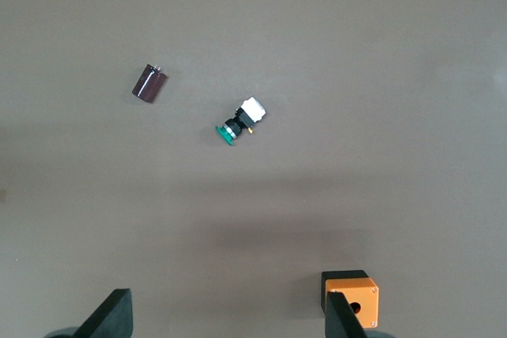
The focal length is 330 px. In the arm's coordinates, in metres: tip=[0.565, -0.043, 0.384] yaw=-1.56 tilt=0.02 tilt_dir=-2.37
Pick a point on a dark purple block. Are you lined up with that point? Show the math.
Dark purple block: pixel (152, 79)
Where the gripper would land: (241, 184)
Gap right in the image: about -0.131 m
Gap up in the image: about 0.166 m
Image right, in the arm's axes = (cos(yaw), sin(yaw)) = (cos(-1.56), sin(-1.56)) = (0.011, -1.000)
Image up, in the arm's axes = (-sin(yaw), cos(yaw)) = (1.000, 0.011)
Move = gap right * image right + gap up * image up = -0.131 * (0.011, -1.000) + 0.166 * (1.000, 0.011) = (0.165, 0.133) m
New position = tip + move = (0.565, -0.043) + (0.165, 0.133) = (0.730, 0.090) m
Distance to move = sqrt(0.165^2 + 0.133^2) = 0.212 m
Lined up (within 0.02 m)? 0.212 >= 0.02, so no
